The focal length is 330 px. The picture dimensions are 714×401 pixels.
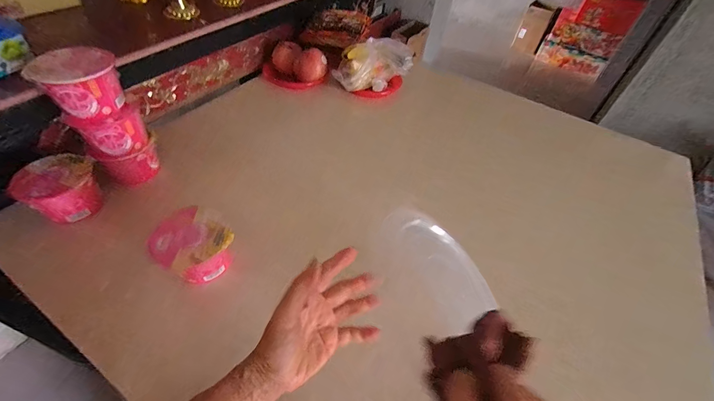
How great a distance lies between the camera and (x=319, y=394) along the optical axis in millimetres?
382

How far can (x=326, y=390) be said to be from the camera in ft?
1.261

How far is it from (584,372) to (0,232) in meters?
0.900

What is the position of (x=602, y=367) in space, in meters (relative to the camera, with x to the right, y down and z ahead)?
(0.323, 0.220, 0.428)

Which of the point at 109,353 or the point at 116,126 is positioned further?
the point at 109,353

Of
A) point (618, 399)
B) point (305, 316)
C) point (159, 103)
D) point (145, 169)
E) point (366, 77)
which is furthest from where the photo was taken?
point (366, 77)

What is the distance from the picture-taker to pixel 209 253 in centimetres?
42.1

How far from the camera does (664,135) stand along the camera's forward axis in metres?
1.837

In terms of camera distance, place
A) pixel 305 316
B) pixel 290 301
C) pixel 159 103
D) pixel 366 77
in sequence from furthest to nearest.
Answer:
1. pixel 366 77
2. pixel 159 103
3. pixel 305 316
4. pixel 290 301

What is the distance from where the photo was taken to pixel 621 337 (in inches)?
17.28

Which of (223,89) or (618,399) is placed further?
(223,89)

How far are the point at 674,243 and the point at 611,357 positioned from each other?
32.7 centimetres

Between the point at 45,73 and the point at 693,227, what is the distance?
1059mm

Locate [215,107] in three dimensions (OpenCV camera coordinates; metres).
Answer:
(-0.343, -0.224, 0.787)

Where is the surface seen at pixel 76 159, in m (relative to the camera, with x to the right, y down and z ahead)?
(-0.435, -0.064, 0.505)

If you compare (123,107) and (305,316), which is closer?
(305,316)

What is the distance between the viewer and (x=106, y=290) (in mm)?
676

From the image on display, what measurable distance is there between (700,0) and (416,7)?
4.792 feet

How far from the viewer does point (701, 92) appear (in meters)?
1.615

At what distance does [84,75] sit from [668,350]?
2.717 ft

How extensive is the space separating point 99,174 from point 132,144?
2.78 inches

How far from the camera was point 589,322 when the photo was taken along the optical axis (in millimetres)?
462

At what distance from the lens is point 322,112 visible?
35.11 inches
